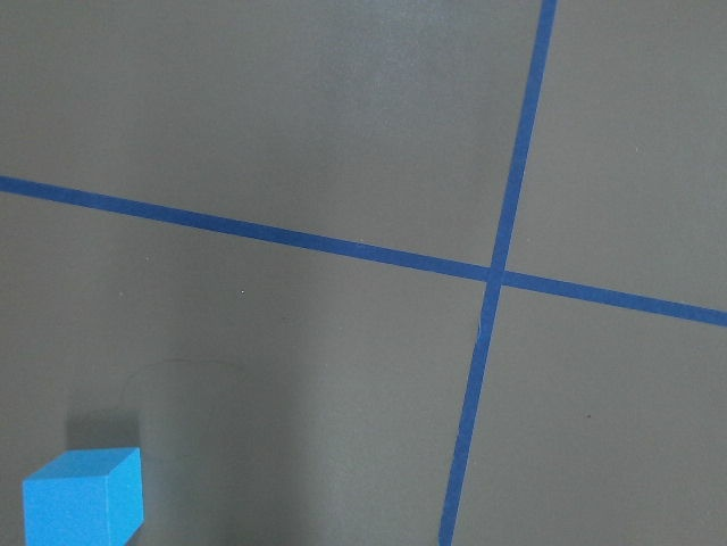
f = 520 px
Operator: Work out how far the point at column 631, row 246 is from the point at column 693, row 102. (Unit: centimeters)
Robot: Around 11 cm.
Operator: Depth to the point at column 642, row 30, please. (Unit: centimeters)
Robot: Around 36 cm.
Operator: Say whether the point at column 292, row 488 is located less than 20 cm from the camera that shot this.
Robot: No.
Operator: Estimate depth: the point at column 631, row 246. (Unit: centimeters)
Robot: Around 36 cm.
Operator: How much distance separates the camera from the point at column 350, row 333 in centimeters?
Robot: Around 36 cm.
Operator: Distance of the point at column 292, row 488 relative to the point at column 239, row 253 in centimeters?
Robot: Around 16 cm.
Operator: Where along the depth axis is the point at column 354, row 473, counting from the camera in centimeters?
Robot: Around 36 cm.
Operator: Work out how far the point at column 693, row 102 is from the camera's viewpoint. (Unit: centimeters)
Robot: Around 36 cm.
